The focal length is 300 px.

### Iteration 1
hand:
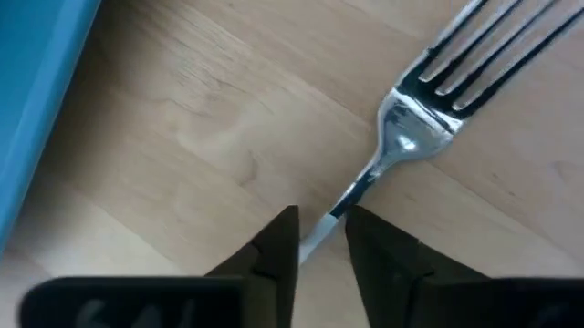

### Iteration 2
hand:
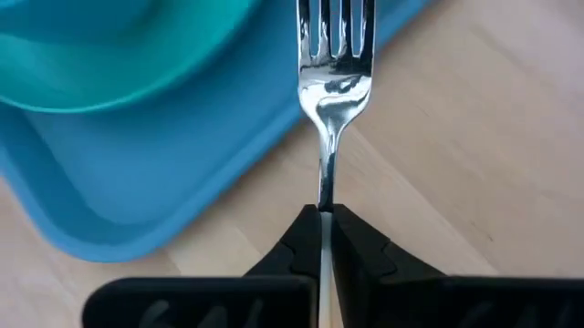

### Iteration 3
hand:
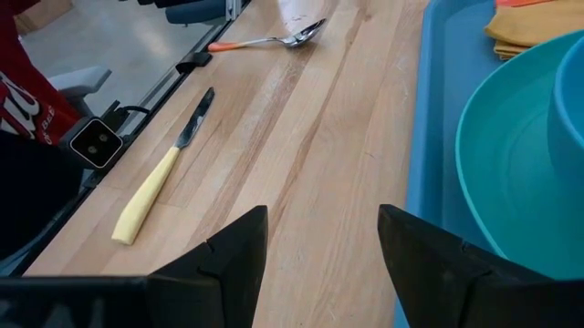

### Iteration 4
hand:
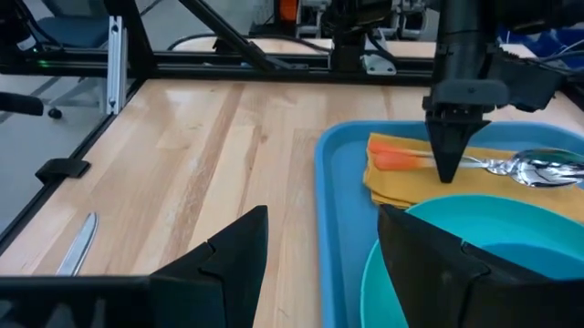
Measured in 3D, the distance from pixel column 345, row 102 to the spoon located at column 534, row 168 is 10.3in.
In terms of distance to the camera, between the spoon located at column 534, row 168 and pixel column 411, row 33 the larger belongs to pixel column 411, row 33.
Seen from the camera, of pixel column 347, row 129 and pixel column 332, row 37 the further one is pixel column 332, row 37.
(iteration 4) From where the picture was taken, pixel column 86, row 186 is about 14.0in away.
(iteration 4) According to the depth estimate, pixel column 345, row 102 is 18.7in from the camera.
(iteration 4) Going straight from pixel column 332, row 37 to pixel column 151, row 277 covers 19.6in.
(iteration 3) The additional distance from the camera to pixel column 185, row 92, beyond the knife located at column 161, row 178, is 4.2in.
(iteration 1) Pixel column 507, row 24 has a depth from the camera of 3.5in.
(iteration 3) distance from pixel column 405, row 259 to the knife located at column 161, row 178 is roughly 10.4in
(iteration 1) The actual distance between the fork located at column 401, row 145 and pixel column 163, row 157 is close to 3.5in.
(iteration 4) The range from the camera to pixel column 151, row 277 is 1.4in.
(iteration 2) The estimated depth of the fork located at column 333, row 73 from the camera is 4.1in.
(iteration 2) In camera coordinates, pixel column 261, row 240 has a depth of 7.2in.
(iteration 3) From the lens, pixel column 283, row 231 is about 8.8in away.
